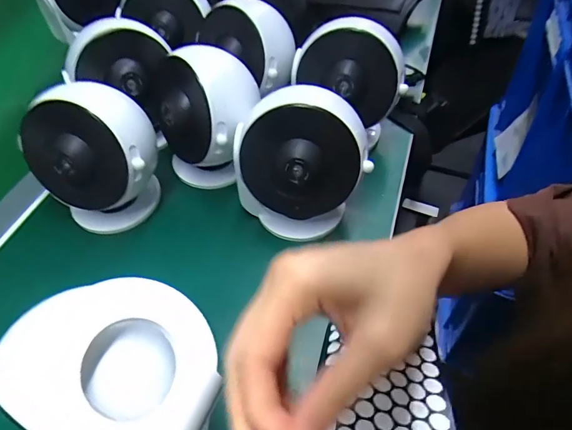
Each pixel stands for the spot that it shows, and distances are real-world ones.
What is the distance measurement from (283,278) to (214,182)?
0.871ft

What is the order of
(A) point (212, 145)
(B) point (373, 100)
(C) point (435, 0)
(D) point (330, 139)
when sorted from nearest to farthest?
(D) point (330, 139) → (A) point (212, 145) → (B) point (373, 100) → (C) point (435, 0)

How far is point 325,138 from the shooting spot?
31.3cm

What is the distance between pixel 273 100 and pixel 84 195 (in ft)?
0.602

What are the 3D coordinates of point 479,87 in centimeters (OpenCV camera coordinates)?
(44.4, -29.3, 94.7)

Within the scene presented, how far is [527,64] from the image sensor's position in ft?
2.174

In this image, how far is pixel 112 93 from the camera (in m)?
0.351

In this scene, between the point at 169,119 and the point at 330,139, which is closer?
the point at 330,139

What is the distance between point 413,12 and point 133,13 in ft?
1.379

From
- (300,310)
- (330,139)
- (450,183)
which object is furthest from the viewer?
(450,183)

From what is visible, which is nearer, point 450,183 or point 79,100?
point 79,100

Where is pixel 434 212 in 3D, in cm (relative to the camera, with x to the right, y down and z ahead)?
(21.8, -0.3, 60.3)

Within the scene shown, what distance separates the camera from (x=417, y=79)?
20.16 inches

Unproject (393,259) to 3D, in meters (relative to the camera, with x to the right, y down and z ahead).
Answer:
(0.045, 0.019, 0.172)

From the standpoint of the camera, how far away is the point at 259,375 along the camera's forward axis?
156 millimetres

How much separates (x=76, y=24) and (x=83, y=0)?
0.112ft

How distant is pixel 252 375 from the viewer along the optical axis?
15.6 cm

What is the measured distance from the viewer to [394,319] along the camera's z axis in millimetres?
155

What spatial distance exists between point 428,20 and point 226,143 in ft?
1.702

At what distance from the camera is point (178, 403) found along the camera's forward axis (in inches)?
8.06

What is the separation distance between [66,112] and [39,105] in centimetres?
2.3

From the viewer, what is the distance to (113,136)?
1.064 feet

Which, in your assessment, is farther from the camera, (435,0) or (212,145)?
(435,0)
